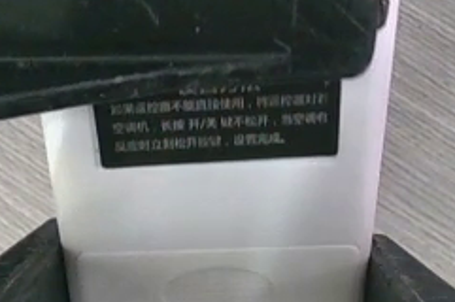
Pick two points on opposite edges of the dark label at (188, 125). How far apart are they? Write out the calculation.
Actual span ≈ 3.7 cm
Edges: (97, 131), (339, 117)
Span in pixels = sqrt((339 - 97)^2 + (131 - 117)^2) = 242 px
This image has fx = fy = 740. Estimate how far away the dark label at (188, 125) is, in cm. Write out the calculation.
Distance from the camera = focal length * actual span / span in pixels = 740 * 3.7 / 242 = 11.3 cm
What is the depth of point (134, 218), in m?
0.119
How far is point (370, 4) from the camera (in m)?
0.096
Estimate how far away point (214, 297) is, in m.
0.127
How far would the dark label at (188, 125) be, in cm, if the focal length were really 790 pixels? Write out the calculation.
Distance from the camera = focal length * actual span / span in pixels = 790 * 3.7 / 242 = 12.1 cm
